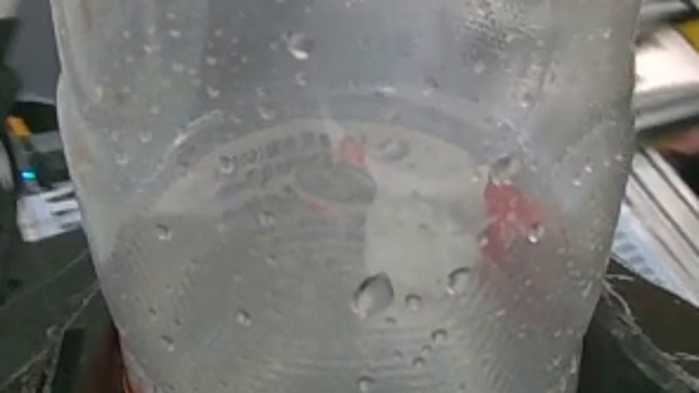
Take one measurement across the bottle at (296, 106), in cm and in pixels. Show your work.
Actual size ≈ 5.3 cm
Edge pixels: (60, 106), (629, 106)
Apparent size = 629 - 60 = 569 px
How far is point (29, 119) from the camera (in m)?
0.595
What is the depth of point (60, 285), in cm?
10.9
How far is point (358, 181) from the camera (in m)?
0.077
